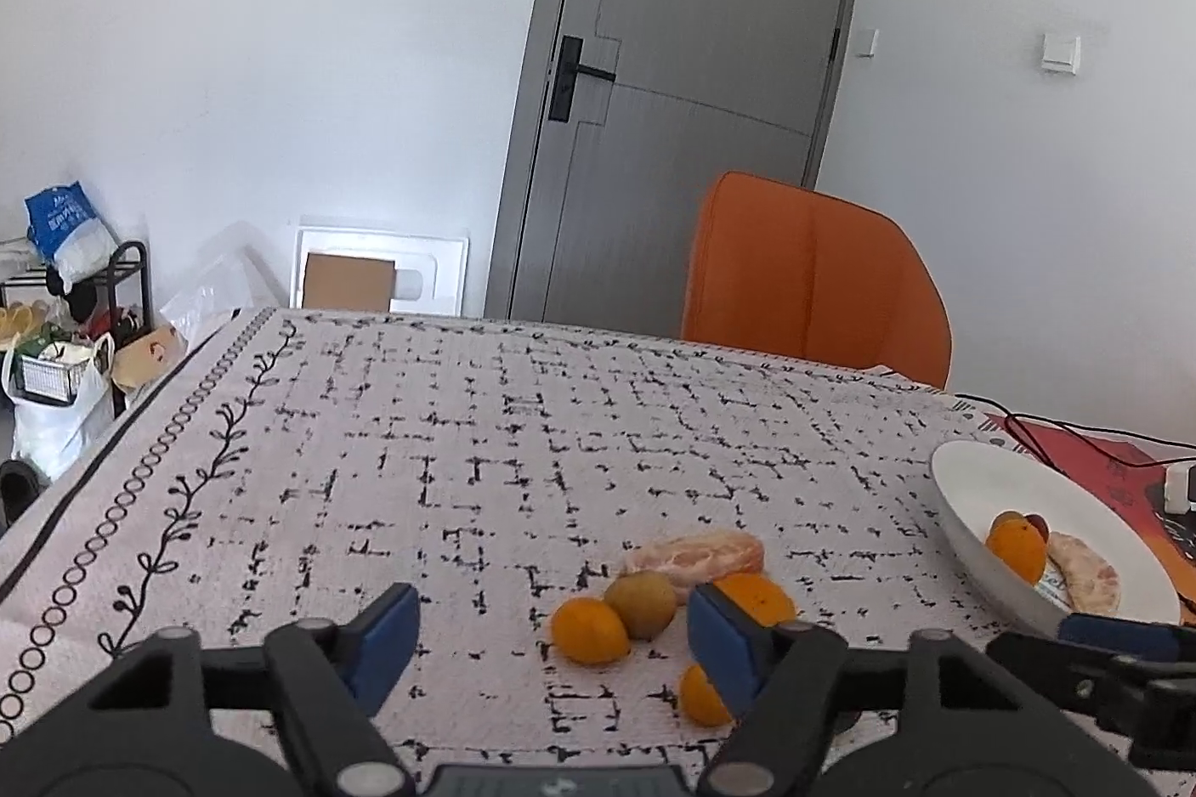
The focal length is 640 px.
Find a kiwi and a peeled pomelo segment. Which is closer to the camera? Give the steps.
Kiwi: at (643, 603), depth: about 22.4 cm
Peeled pomelo segment: at (694, 555), depth: about 25.2 cm
Depths: 22.4 < 25.2
Closer to the camera: kiwi
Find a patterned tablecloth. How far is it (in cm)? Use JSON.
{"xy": [478, 431], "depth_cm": 34.3}
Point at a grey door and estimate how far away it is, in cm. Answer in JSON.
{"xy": [692, 90], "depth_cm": 148.0}
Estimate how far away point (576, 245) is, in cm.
165.7
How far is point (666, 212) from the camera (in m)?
1.646
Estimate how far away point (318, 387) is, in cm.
36.0
